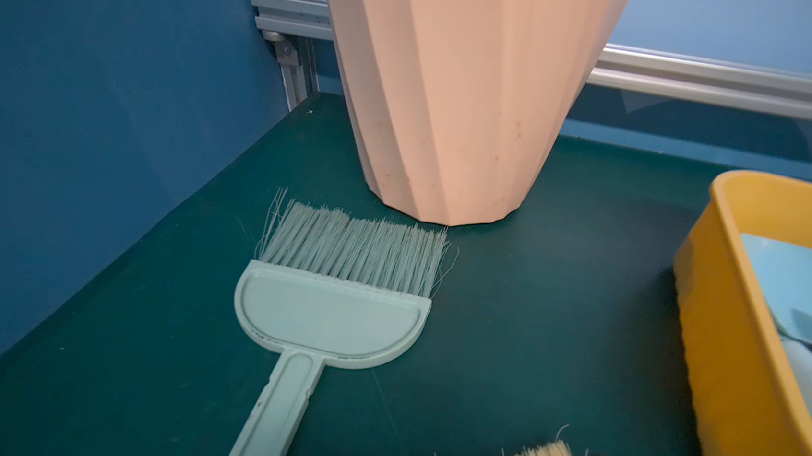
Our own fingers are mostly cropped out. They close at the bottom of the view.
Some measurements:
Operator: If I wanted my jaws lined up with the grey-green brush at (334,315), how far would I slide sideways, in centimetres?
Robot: Probably 5.1 cm to the left.
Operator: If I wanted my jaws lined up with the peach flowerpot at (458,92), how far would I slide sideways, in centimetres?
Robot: Probably 1.7 cm to the right.
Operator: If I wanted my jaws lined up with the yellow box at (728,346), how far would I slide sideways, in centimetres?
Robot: Probably 13.8 cm to the right.
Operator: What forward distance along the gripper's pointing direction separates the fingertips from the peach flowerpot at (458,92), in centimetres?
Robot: 13.1 cm forward.
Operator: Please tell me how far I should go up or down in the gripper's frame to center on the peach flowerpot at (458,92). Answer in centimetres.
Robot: Go 9.0 cm up.
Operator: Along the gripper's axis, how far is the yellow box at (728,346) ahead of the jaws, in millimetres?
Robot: Approximately 54 mm.
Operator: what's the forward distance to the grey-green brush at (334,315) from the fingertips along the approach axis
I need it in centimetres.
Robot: Something like 8.7 cm.
